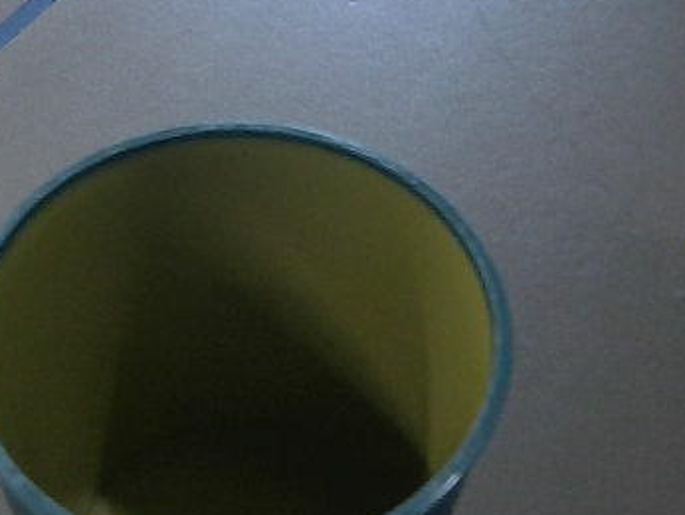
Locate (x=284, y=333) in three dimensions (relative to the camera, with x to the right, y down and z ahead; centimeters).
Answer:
(-1.3, 1.6, 19.7)

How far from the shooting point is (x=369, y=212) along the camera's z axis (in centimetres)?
16.8

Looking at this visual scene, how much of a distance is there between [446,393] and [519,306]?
10.4 cm

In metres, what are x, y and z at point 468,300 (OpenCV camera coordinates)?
(0.020, 0.007, 0.154)

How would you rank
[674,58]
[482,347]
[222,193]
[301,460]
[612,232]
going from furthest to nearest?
[674,58] > [612,232] > [301,460] > [222,193] > [482,347]

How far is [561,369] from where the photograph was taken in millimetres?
255

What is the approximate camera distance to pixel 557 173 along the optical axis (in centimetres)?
30.8

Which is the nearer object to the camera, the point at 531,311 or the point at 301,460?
the point at 301,460

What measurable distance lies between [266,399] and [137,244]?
58 millimetres

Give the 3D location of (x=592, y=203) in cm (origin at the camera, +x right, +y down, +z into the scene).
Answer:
(7.8, -1.7, 30.0)

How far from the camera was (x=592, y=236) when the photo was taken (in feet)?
0.949

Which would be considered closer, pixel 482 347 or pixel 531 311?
pixel 482 347

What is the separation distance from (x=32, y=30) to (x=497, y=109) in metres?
0.175

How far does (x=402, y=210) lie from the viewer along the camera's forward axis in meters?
0.163

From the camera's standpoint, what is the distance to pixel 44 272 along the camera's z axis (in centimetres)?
15.5

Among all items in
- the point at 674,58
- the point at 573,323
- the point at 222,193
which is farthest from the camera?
the point at 674,58

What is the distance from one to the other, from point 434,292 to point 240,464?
7.7 centimetres

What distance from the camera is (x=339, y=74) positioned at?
33.5 centimetres

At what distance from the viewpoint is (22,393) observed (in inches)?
6.15

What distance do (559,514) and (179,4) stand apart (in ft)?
0.778

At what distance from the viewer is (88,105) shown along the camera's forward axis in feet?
1.024

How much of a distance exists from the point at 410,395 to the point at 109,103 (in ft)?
0.584

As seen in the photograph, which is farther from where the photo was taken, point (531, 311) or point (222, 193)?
point (531, 311)
